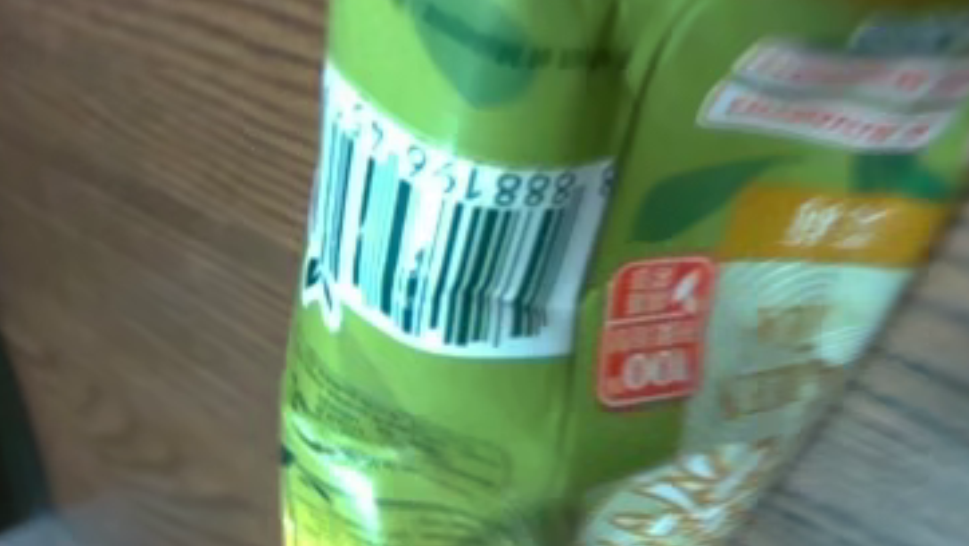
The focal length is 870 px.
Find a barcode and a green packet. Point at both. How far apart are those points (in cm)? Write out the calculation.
Barcode: at (453, 236), depth ~ 6.8 cm
Green packet: at (673, 95), depth ~ 6.4 cm
Offset in the image plane ~ 1.9 cm
Depth offset = 6.8 - 6.4 = 0.4 cm
Straight-line distance = sqrt(offset in the image plane**2 + depth offset**2) = sqrt(1.9**2 + 0.4**2) = 1.9 cm
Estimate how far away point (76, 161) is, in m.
0.250
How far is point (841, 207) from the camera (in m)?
0.081
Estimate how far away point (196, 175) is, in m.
0.208
